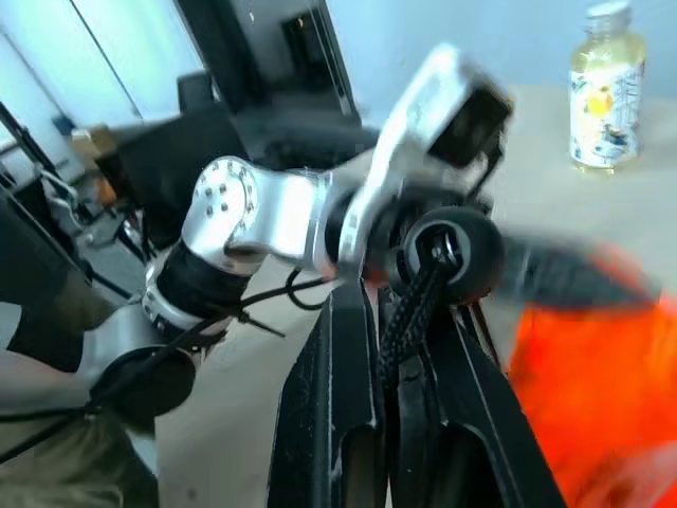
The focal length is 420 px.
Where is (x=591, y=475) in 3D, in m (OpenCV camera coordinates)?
(0.141, 0.120, 0.224)

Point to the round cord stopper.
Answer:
(449, 252)

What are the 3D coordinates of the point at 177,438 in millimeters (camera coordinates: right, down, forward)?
(-143, 169, 380)

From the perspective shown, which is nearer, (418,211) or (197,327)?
(418,211)

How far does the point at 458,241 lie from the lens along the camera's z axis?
3.23 inches

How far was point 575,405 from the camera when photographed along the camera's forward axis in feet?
0.839

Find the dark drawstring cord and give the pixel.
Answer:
[422,303]

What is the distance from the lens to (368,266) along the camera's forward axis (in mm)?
218

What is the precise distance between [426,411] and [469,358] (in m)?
0.011

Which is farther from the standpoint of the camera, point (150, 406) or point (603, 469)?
point (150, 406)

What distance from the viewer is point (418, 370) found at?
67mm

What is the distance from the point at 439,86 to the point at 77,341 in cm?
30.0

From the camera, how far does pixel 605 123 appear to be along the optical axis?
43.7 centimetres

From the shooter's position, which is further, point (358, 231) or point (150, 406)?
point (150, 406)

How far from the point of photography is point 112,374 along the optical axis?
295mm

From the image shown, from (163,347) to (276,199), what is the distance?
14.0 cm

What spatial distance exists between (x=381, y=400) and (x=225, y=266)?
0.779ft

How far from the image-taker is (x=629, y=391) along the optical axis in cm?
25.0

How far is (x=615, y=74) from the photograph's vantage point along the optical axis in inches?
16.30
